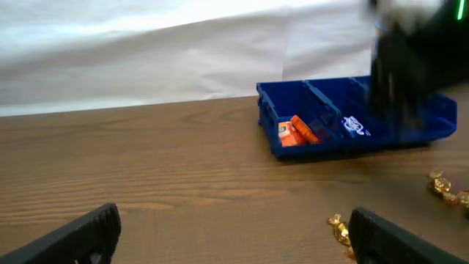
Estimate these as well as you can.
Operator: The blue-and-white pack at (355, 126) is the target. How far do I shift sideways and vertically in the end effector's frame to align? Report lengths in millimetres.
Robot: 202 millimetres right, then 103 millimetres down
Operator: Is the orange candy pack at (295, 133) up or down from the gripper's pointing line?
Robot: down
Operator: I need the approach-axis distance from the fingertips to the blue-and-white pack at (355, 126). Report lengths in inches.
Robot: around 12.7 inches
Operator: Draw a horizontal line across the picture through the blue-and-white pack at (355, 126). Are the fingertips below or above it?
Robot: below
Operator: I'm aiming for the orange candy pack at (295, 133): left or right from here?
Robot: right
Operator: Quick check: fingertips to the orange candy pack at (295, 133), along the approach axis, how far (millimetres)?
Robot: around 299 millimetres
